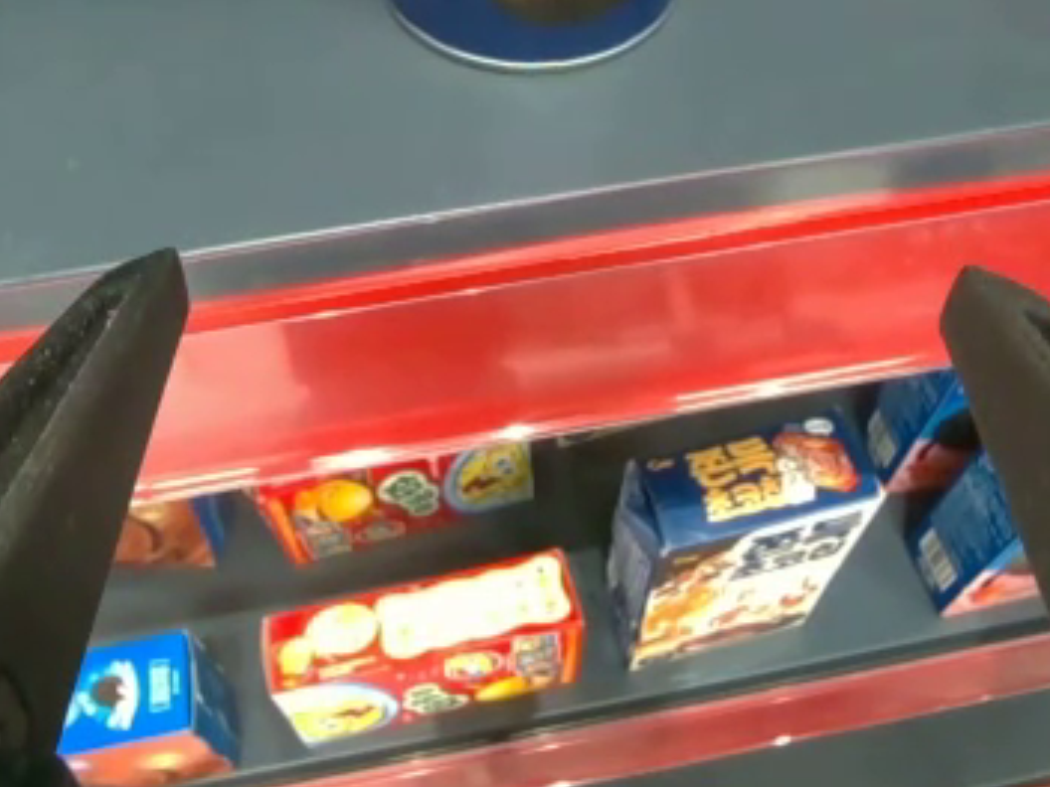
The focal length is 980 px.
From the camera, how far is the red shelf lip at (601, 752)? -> 52.0 cm
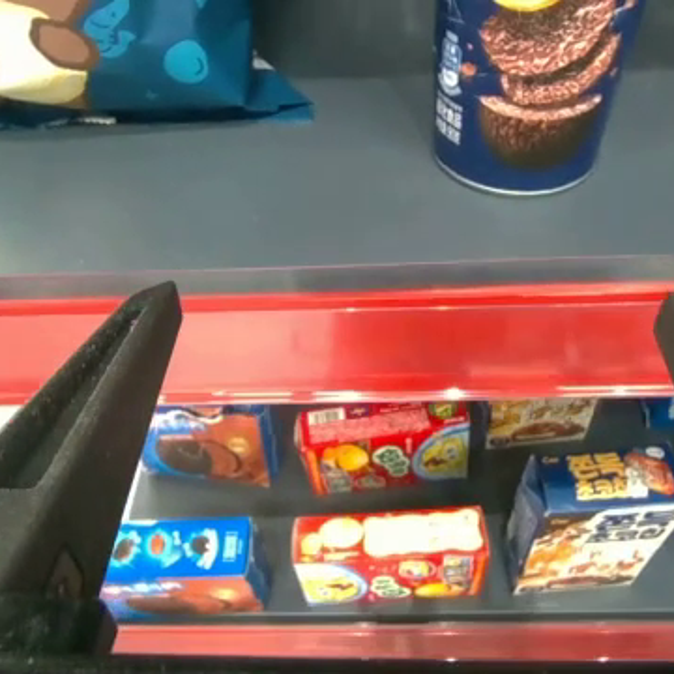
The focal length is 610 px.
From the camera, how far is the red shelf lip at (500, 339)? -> 21.0 cm
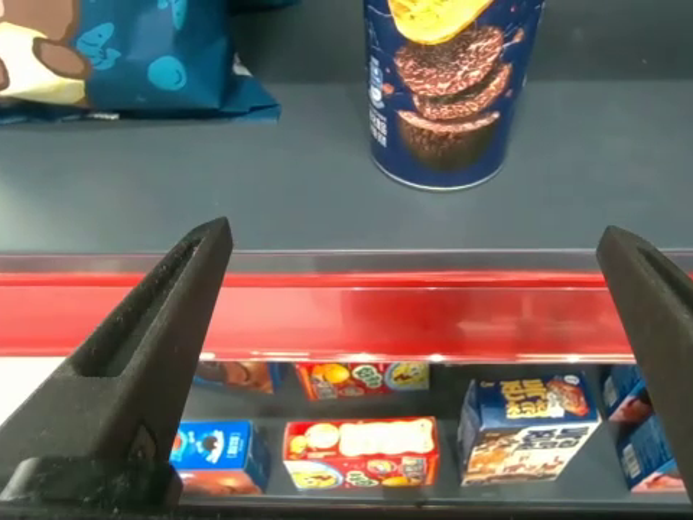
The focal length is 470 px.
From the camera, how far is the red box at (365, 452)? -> 44.8 cm
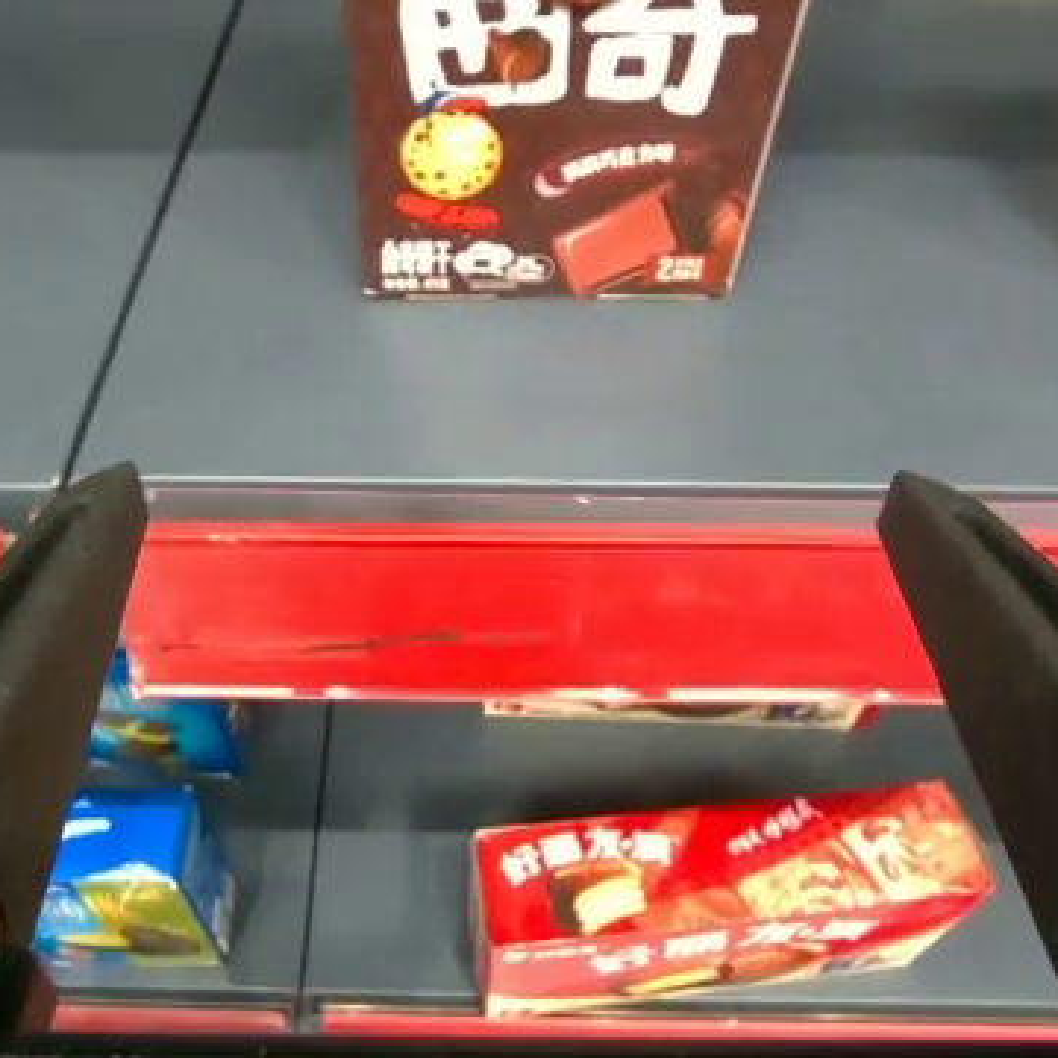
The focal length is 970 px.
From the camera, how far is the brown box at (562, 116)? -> 20.2 cm
